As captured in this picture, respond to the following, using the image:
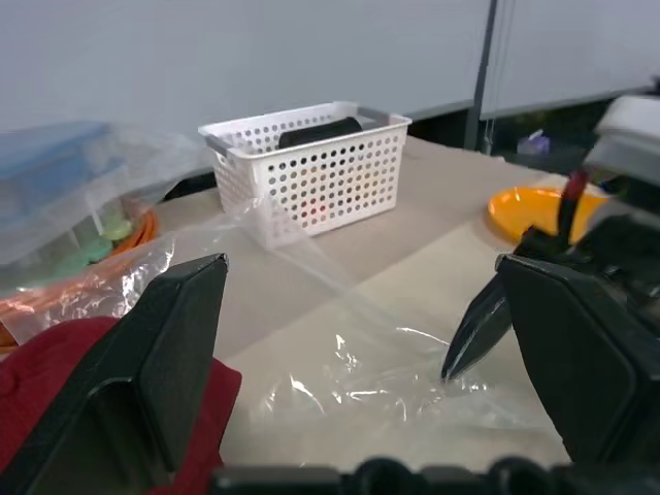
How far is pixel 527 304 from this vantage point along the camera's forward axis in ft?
0.30

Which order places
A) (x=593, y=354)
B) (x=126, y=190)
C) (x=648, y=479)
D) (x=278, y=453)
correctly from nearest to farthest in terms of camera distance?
1. (x=648, y=479)
2. (x=593, y=354)
3. (x=278, y=453)
4. (x=126, y=190)

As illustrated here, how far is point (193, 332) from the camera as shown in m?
0.08

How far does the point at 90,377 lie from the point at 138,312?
13mm

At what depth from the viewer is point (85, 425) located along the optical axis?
55mm

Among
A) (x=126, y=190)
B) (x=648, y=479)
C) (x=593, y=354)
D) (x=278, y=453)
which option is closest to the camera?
(x=648, y=479)

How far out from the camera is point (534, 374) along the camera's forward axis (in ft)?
0.28

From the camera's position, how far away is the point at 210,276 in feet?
0.29

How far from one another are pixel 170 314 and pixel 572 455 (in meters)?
0.08

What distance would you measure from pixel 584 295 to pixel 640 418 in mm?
22

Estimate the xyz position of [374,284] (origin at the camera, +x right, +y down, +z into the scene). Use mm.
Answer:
(50, 39, 452)

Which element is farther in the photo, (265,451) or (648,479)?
(265,451)

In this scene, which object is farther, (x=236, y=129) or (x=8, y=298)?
(x=236, y=129)

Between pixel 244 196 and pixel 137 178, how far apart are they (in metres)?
0.13

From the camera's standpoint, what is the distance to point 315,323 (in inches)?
15.46

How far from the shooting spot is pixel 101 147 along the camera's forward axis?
461 mm

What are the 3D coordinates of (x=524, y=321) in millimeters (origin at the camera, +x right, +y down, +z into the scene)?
(44, 17, 92)

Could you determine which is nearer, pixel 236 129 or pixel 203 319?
pixel 203 319

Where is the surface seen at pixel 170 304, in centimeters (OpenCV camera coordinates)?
(-2.8, 1.0, 7.0)

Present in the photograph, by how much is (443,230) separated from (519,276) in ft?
1.55

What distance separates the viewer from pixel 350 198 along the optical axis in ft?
1.82

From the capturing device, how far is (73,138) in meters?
0.44

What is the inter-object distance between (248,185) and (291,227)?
0.253 ft
